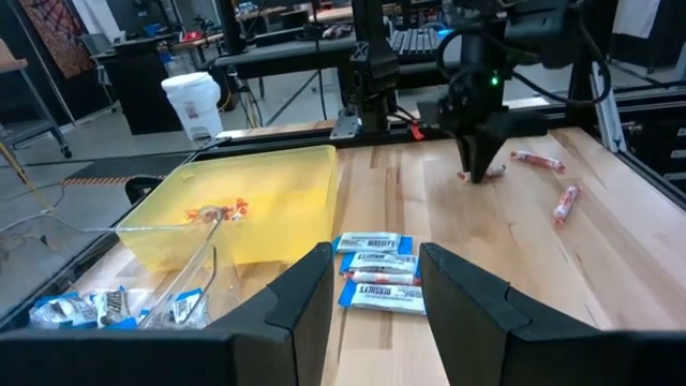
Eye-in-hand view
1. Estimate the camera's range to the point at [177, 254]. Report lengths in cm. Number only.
40.6
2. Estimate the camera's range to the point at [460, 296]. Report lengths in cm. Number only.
7.5
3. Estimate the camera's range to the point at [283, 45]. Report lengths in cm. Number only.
104.5
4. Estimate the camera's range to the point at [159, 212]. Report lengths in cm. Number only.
48.0
